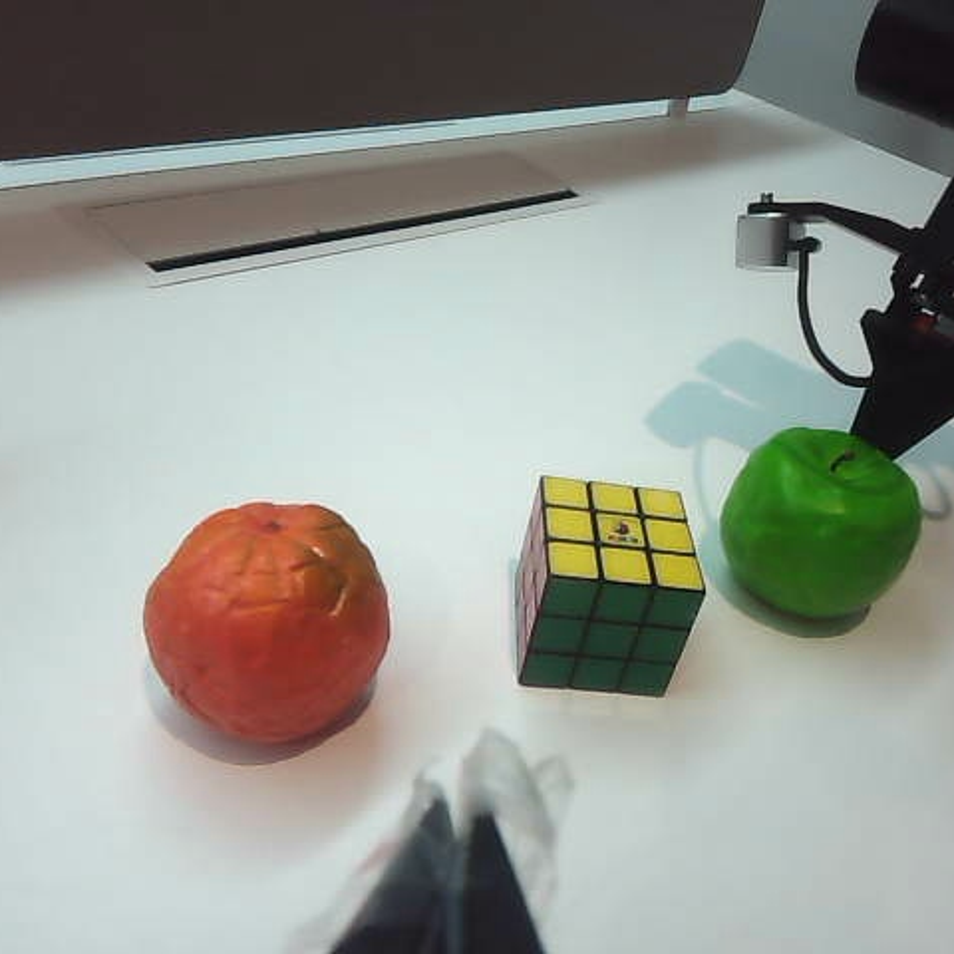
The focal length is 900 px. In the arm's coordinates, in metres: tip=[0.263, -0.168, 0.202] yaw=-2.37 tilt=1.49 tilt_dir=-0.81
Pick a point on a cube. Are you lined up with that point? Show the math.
Cube: pixel (609, 595)
Where the gripper would land if it went straight down: below the picture
Error right in the picture ≈ 0.046 m
Error up in the picture ≈ 0.180 m
Picture right, in the arm's axes = (cos(yaw), sin(yaw)) = (cos(-2.37), sin(-2.37)) = (-0.717, -0.697)
Picture up, in the arm's axes = (-sin(yaw), cos(yaw)) = (0.697, -0.717)
Move = error right * picture right + error up * picture up = 0.046 * (-0.717, -0.697) + 0.180 * (0.697, -0.717) = (0.092, -0.161) m
Goal = tip + move = (0.263, -0.168) + (0.092, -0.161) = (0.355, -0.329) m
Distance to move = sqrt(0.092^2 + (-0.161)^2) = 0.185 m
Lined up (within 0.02 m)? 0.185 >= 0.02, so no
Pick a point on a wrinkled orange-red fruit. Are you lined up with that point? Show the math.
Wrinkled orange-red fruit: pixel (269, 615)
Where the gripper would land if it went straight down: below the picture
Error right in the picture ≈ -0.058 m
Error up in the picture ≈ 0.136 m
Picture right, in the arm's axes = (cos(yaw), sin(yaw)) = (cos(-2.37), sin(-2.37)) = (-0.717, -0.697)
Picture up, in the arm's axes = (-sin(yaw), cos(yaw)) = (0.697, -0.717)
Move = error right * picture right + error up * picture up = -0.058 * (-0.717, -0.697) + 0.136 * (0.697, -0.717) = (0.136, -0.057) m
Goal = tip + move = (0.263, -0.168) + (0.136, -0.057) = (0.399, -0.225) m
Distance to move = sqrt(0.136^2 + (-0.057)^2) = 0.147 m
Lined up (within 0.02 m)? 0.147 >= 0.02, so no
